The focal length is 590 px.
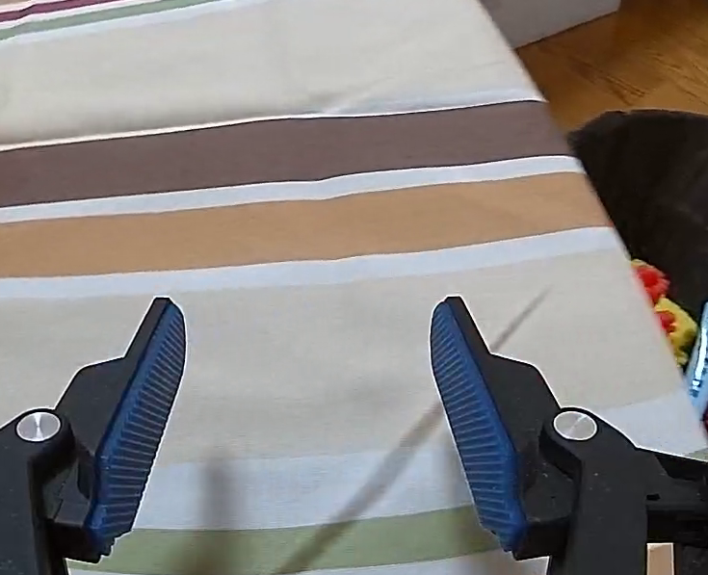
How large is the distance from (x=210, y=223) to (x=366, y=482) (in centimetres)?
9.2

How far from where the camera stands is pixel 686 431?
139mm

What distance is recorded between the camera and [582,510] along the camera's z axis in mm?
68

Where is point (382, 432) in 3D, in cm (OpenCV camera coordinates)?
(0.7, 3.6, 14.4)

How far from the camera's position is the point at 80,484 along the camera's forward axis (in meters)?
0.071

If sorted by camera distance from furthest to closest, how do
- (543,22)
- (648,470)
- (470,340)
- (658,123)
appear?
(543,22) > (658,123) > (470,340) > (648,470)

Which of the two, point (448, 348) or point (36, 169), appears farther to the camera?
point (36, 169)

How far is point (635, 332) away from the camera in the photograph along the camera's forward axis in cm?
15.5

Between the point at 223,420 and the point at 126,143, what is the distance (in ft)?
0.368

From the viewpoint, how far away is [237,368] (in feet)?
0.504

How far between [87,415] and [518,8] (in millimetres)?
1290

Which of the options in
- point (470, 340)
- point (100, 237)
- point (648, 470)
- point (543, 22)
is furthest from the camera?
point (543, 22)

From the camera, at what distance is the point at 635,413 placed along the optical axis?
14.3 centimetres

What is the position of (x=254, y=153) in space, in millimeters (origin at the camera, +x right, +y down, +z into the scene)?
(-34, -45, 196)

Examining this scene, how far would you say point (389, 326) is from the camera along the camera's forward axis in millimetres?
160

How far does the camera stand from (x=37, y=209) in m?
0.183

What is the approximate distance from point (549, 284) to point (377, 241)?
0.171 feet

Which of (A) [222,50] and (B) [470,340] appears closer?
(B) [470,340]

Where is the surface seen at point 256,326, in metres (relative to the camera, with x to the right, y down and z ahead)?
(-0.026, 0.011, 0.160)

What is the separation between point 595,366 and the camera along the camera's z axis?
151mm

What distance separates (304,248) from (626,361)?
98mm

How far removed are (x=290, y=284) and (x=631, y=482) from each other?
0.114m
